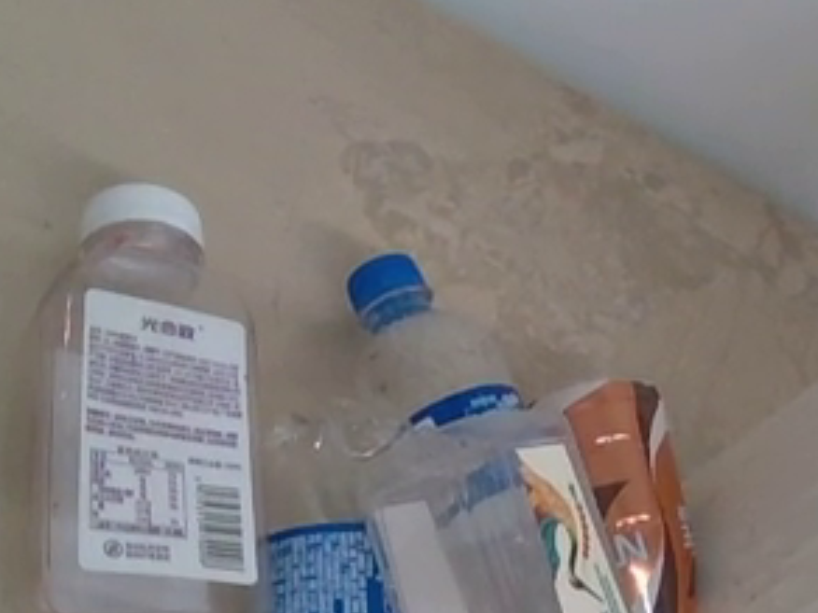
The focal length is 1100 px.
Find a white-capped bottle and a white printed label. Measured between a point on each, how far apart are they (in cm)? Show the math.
White-capped bottle: at (144, 544), depth ≈ 30.8 cm
White printed label: at (166, 443), depth ≈ 32.8 cm
Difference in the image plane ≈ 2.8 cm
Depth difference = 32.8 − 30.8 = 2.0 cm
Straight-line distance = √(difference in the image plane² + depth difference²) = √(2.8² + 2.0²) = 3.4 cm
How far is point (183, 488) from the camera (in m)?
0.324
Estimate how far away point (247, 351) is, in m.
0.362
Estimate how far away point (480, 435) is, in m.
0.321
